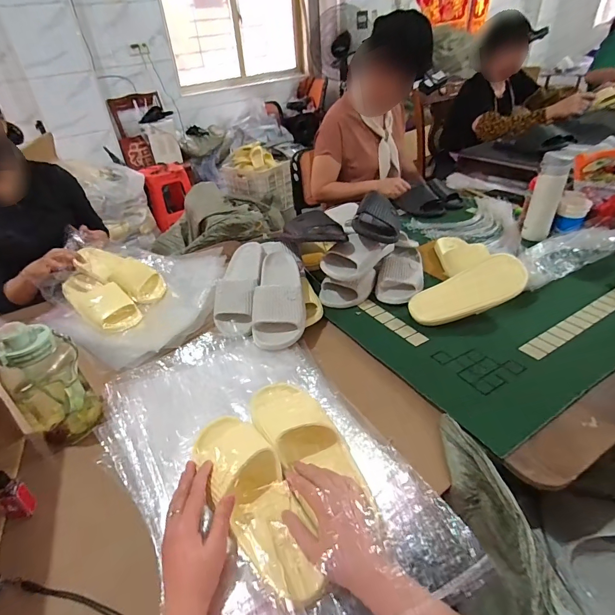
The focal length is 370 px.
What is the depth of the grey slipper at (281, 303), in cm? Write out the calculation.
Opposite edges: (278, 244), (278, 350)
Actual size parallel to the image plane ≈ 22.9 cm
Apparent size = 350 - 244 = 106 px
Depth = focal length × actual size / apparent size = 370 × 22.9 / 106 = 79.9 cm
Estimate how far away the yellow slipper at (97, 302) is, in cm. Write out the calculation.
Opposite edges: (72, 274), (128, 329)
Actual size parallel to the image plane ≈ 19.5 cm
Apparent size = √((128 - 72)² + (329 - 274)²) = 78 px
Depth = focal length × actual size / apparent size = 370 × 19.5 / 78 = 92.5 cm
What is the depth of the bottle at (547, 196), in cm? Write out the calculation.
Opposite edges: (560, 151), (531, 242)
Actual size parallel to the image plane ≈ 25.8 cm
Apparent size = √((560 - 531)² + (242 - 151)²) = 96 px
Depth = focal length × actual size / apparent size = 370 × 25.8 / 96 = 99.4 cm
